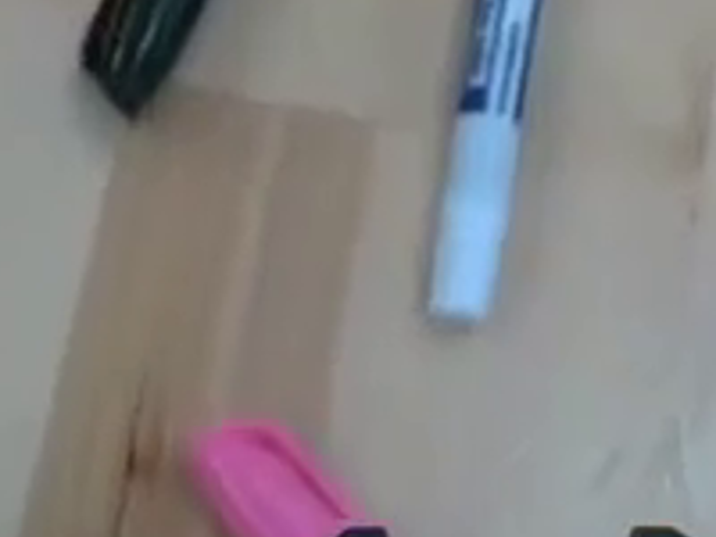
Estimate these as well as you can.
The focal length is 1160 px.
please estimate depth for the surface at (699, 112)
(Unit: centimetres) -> 18.7 cm
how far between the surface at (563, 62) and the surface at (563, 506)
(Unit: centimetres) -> 7.1 cm
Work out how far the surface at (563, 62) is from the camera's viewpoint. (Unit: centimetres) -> 18.8 cm
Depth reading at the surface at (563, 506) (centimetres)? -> 16.8 cm
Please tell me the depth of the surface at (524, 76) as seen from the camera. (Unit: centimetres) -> 17.8 cm
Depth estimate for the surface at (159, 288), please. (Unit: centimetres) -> 17.3 cm
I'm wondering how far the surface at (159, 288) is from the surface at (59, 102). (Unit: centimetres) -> 3.3 cm
